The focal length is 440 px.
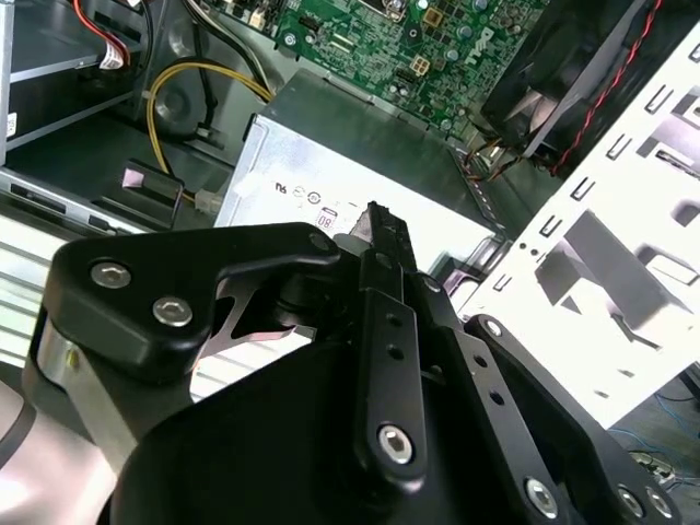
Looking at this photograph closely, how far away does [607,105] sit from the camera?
18.3 centimetres

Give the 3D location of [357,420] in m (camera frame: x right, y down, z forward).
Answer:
(0.001, 0.024, 0.064)

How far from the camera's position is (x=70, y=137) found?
0.903ft

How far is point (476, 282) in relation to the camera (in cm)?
22.8

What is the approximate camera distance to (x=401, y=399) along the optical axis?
0.233 feet

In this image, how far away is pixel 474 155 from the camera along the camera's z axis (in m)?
0.301

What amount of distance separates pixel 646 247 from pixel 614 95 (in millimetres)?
274

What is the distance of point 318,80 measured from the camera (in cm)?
32.2

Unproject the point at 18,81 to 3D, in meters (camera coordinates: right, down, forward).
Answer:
(-0.159, -0.085, 0.206)

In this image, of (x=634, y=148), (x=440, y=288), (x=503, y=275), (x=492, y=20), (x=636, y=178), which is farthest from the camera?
(x=636, y=178)

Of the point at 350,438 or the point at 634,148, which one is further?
the point at 634,148

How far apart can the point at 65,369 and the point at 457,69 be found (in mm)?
312

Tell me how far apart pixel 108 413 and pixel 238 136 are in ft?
1.045

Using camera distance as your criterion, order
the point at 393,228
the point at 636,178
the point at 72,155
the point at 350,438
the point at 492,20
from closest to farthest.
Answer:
1. the point at 350,438
2. the point at 393,228
3. the point at 72,155
4. the point at 492,20
5. the point at 636,178

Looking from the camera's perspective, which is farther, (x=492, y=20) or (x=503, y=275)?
(x=492, y=20)

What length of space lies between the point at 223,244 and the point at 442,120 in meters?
0.276

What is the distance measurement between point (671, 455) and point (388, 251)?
231.8 centimetres

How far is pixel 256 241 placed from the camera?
0.104 metres

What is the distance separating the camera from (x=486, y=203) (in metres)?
0.259

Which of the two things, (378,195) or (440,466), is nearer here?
(440,466)

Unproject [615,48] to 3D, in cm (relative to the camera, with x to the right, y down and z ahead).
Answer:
(10.9, -8.6, 17.6)

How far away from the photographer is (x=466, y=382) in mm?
85

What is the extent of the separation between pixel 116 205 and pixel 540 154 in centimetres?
21.5
